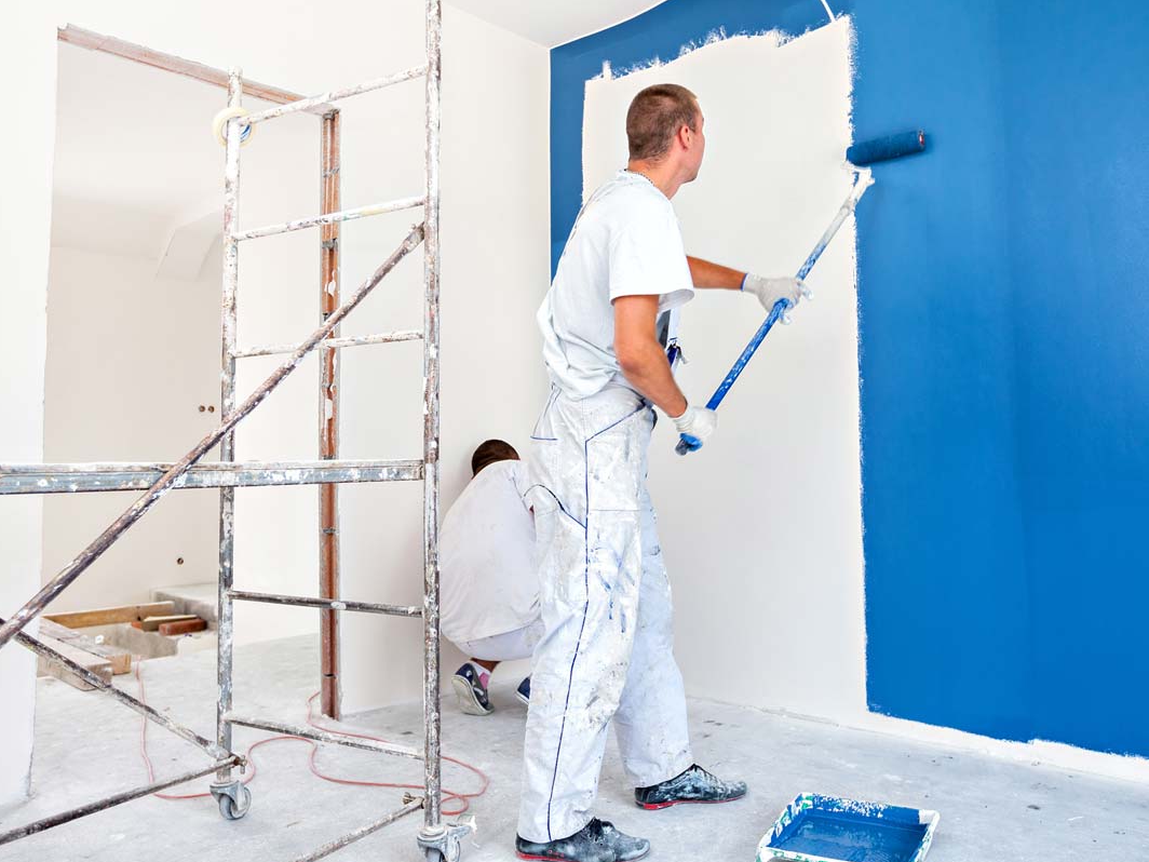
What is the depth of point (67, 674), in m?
3.078
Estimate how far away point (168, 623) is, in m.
4.684
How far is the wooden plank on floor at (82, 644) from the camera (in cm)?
317.2
